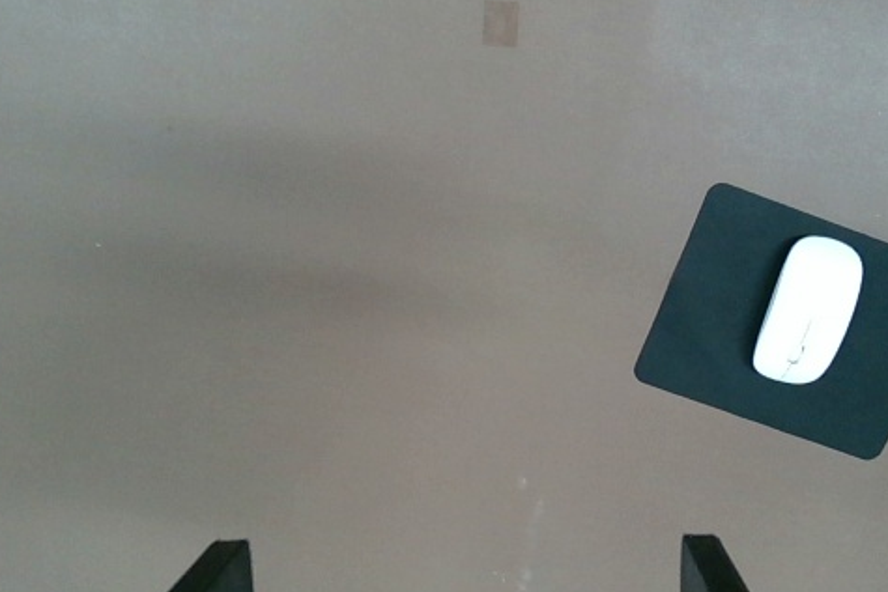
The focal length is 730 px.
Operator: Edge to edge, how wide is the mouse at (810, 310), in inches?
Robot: I'd estimate 2.4 inches.
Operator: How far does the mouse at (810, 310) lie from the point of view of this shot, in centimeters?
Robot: Somewhere near 52.0 centimeters.
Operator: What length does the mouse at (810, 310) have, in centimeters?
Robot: Probably 11.1 centimeters.
